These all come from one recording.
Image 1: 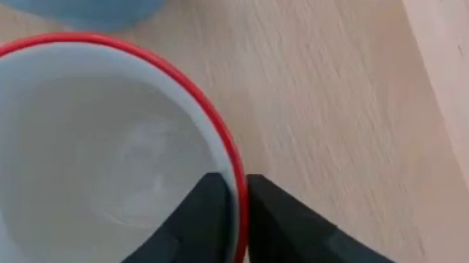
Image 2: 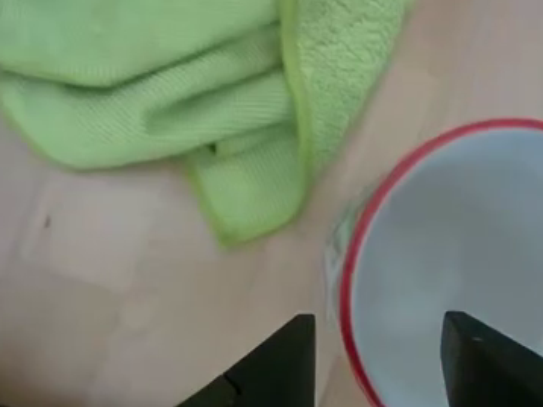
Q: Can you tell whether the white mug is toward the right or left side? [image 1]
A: left
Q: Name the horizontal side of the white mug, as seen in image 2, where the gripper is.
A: left
